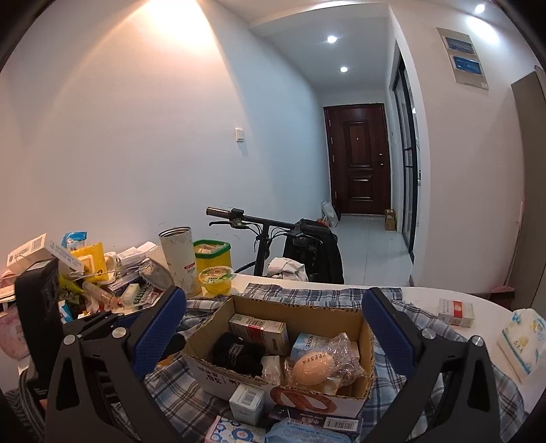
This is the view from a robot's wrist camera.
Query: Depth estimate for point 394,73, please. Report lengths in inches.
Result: 66.0
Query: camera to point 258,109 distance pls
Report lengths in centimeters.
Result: 151.5
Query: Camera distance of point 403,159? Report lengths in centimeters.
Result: 242.7
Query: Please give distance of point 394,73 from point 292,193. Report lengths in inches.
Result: 79.5
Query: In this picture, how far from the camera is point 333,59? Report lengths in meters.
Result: 2.005
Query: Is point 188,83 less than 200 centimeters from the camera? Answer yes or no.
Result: yes
